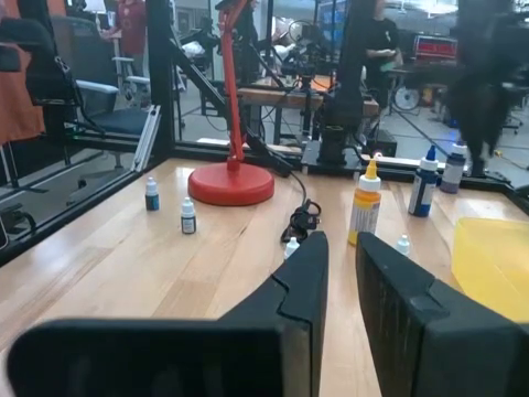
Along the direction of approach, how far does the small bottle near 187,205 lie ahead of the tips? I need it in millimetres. 361 millimetres
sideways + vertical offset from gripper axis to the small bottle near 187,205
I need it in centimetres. Left 17.8 centimetres / down 12.4 centimetres
